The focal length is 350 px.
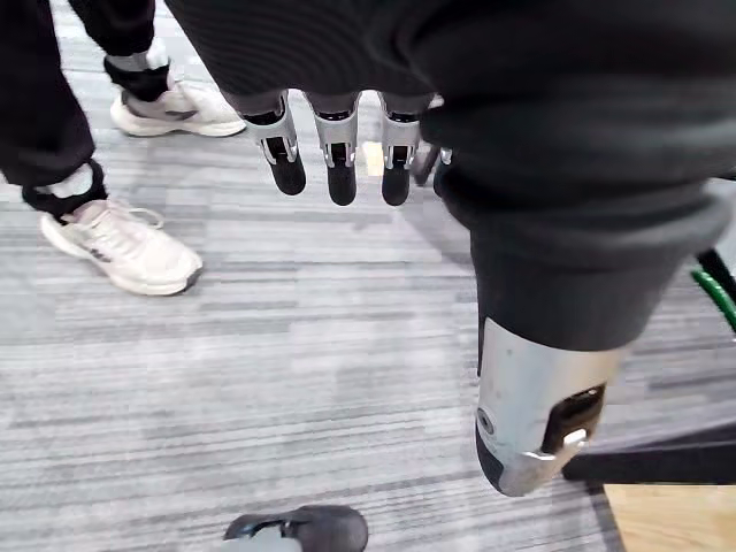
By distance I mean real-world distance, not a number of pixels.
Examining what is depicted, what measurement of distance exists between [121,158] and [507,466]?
2.980 feet

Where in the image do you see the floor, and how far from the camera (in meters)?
(289, 380), 0.571 meters

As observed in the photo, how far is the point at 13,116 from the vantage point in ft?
1.261

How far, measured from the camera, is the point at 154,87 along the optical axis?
27.07 inches

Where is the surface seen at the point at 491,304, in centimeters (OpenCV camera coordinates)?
(2.7, 0.4, 8.2)

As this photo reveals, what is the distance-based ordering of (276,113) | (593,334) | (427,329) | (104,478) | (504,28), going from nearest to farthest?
(504,28) → (593,334) → (276,113) → (104,478) → (427,329)

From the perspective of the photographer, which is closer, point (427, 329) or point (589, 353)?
point (589, 353)

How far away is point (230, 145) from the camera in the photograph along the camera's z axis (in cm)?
79.7

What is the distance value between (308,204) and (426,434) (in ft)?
1.690

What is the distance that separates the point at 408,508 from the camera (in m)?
0.523

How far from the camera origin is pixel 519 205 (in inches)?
2.45

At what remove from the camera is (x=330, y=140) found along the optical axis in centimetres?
16.6

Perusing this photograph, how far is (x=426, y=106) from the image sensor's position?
0.386ft

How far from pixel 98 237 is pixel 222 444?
1.257 feet

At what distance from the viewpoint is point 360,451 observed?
54.4cm

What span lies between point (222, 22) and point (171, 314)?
2.019 ft

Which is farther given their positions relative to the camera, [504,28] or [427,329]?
[427,329]

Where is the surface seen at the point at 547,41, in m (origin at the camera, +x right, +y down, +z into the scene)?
(0.021, -0.031, 0.044)
